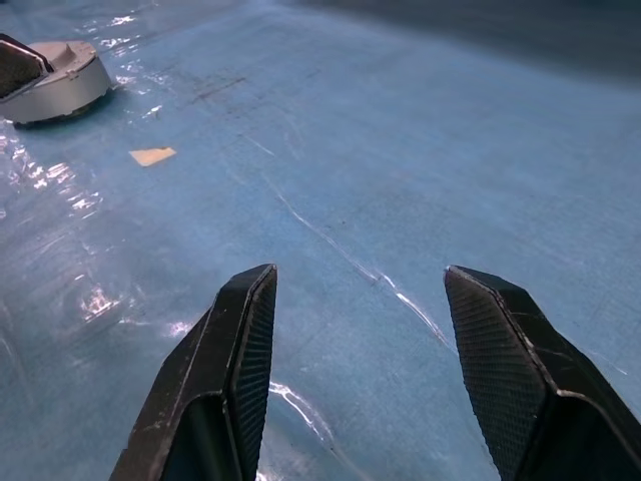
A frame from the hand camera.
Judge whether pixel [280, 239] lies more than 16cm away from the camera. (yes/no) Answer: yes
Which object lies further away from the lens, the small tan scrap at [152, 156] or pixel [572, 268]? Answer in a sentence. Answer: Of the small tan scrap at [152, 156] and pixel [572, 268], the more remote from the camera is the small tan scrap at [152, 156].
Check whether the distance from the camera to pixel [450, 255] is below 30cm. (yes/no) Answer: yes
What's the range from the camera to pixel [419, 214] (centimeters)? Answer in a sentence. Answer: Pixel [419, 214] appears at a camera distance of 20.7cm.
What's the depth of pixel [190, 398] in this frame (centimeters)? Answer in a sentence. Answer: The range from the camera to pixel [190, 398] is 6.0cm.
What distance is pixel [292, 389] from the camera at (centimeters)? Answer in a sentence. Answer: Relative to the camera, pixel [292, 389] sits at a depth of 14.9cm.
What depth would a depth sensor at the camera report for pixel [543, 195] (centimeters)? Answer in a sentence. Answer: In camera coordinates, pixel [543, 195] has a depth of 20.7cm.
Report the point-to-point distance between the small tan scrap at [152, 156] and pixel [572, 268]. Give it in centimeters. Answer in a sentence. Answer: The distance of the small tan scrap at [152, 156] from pixel [572, 268] is about 26.1cm.
